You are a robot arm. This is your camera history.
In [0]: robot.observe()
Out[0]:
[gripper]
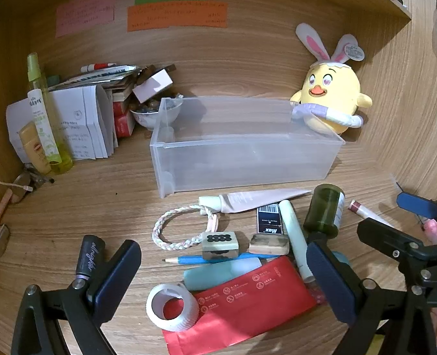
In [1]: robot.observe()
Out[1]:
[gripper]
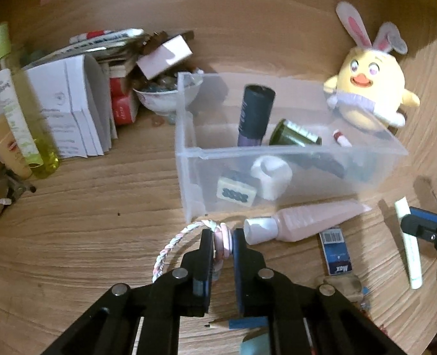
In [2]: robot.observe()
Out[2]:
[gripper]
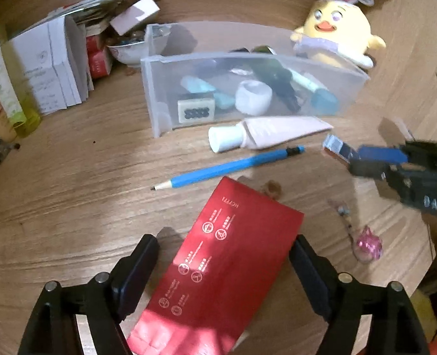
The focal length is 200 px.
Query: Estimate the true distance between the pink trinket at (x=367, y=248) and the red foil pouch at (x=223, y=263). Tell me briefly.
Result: roughly 12.1 cm
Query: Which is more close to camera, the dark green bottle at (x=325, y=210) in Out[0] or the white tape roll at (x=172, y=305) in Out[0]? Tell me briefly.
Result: That would be the white tape roll.
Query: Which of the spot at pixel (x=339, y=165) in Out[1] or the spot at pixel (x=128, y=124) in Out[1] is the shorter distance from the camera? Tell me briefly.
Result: Pretty sure it's the spot at pixel (x=339, y=165) in Out[1].
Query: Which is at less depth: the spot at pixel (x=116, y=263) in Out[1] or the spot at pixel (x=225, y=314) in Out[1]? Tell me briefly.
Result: Pretty sure it's the spot at pixel (x=225, y=314) in Out[1].
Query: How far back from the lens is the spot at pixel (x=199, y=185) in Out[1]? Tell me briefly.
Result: It's about 13.8 cm away.
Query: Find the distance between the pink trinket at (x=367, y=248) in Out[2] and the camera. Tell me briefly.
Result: It's 12.0 cm away.
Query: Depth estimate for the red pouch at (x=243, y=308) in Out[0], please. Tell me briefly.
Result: Its depth is about 13.1 cm.
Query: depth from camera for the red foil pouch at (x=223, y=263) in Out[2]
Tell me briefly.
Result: It's roughly 9.5 cm from the lens.
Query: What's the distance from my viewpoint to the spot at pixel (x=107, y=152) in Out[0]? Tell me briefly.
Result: It's about 30.1 cm away.
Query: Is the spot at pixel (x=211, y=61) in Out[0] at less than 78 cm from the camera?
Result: Yes.
